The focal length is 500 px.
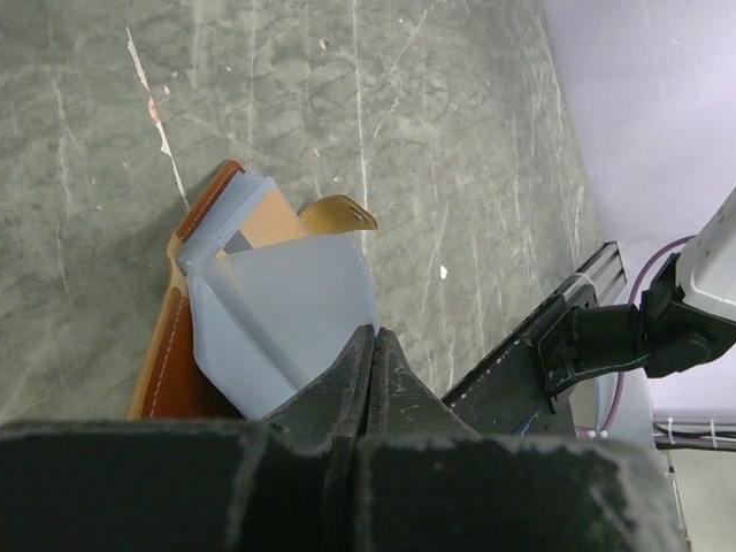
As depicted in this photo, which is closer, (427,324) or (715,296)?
(427,324)

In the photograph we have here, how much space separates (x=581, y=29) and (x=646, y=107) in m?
0.141

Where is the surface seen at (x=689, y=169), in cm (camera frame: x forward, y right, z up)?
(63.2, 42.8, 14.2)

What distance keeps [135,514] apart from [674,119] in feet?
2.493

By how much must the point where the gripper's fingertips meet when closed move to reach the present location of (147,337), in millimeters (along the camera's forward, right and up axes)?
(34, -82, -4)

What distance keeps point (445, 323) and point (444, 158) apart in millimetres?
125

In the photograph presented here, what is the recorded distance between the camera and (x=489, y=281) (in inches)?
15.42

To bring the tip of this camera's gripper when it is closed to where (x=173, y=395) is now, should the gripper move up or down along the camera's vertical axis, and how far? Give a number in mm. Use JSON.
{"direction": "down", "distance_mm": 23}

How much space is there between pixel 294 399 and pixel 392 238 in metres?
0.219

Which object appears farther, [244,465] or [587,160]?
[587,160]

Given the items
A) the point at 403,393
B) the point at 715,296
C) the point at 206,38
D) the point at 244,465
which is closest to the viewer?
the point at 244,465

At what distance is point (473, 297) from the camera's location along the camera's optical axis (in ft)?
1.208

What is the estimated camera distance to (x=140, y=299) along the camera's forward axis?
184 millimetres

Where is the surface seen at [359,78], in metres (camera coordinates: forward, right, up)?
(0.305, -0.005, 0.121)

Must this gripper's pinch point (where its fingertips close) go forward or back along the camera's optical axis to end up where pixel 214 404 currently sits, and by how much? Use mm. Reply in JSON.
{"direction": "forward", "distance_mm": 38}

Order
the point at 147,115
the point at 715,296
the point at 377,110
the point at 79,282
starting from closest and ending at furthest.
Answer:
1. the point at 79,282
2. the point at 147,115
3. the point at 377,110
4. the point at 715,296

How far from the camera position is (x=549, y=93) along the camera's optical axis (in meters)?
0.591

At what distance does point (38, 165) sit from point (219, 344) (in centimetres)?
8.2

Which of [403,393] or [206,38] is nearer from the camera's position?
[403,393]

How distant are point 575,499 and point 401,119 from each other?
1.068 feet

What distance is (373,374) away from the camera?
10.4 centimetres

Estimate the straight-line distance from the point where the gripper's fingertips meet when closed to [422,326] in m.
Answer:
0.167

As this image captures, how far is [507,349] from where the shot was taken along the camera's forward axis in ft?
1.304

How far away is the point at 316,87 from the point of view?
274mm

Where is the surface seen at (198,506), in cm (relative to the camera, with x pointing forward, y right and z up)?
(3.1, -1.1, -1.4)

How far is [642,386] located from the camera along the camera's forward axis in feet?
2.298

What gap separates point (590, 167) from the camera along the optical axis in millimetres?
705
